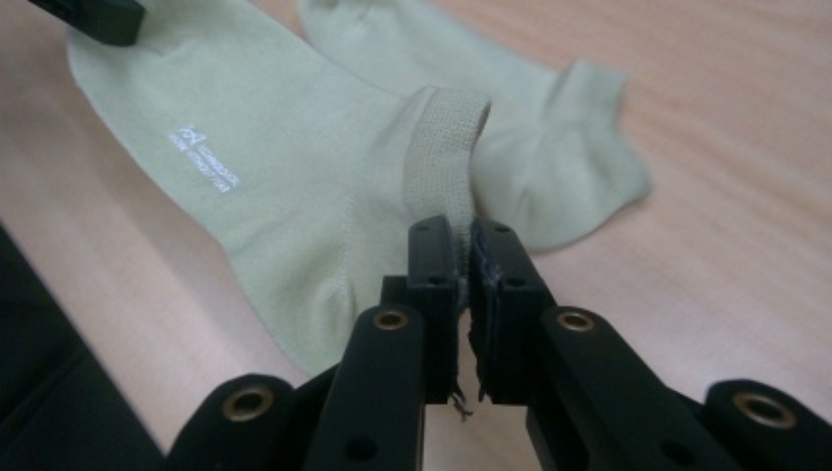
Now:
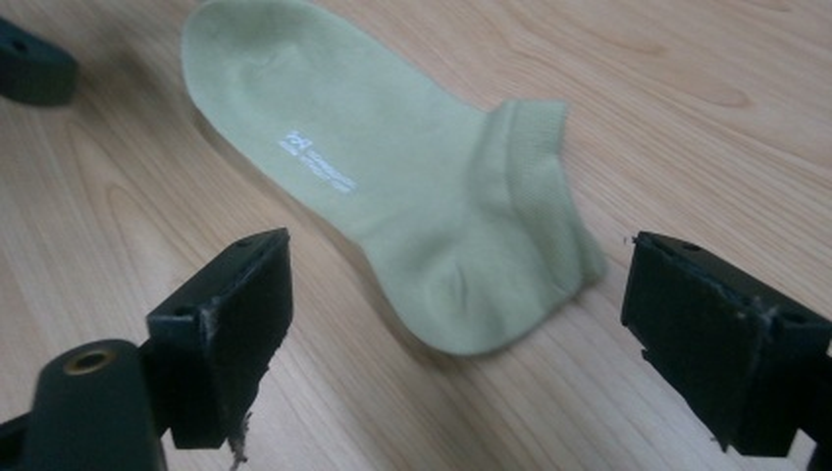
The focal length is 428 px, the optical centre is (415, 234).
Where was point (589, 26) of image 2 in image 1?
out of view
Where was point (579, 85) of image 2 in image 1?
out of view
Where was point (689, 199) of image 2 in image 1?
[645, 29]
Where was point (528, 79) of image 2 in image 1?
out of view
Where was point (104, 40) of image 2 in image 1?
out of view
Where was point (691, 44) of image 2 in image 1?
out of view
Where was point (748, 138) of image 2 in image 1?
out of view
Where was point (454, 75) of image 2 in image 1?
out of view
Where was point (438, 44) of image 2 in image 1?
out of view
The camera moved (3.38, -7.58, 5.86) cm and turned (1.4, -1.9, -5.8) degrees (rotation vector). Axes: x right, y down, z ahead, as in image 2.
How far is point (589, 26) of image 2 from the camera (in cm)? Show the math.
In image 1: out of view, so can't triangulate
Depth by eye: about 20.5 cm
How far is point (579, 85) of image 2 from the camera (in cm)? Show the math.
In image 1: out of view, so can't triangulate
Depth by eye: about 18.9 cm
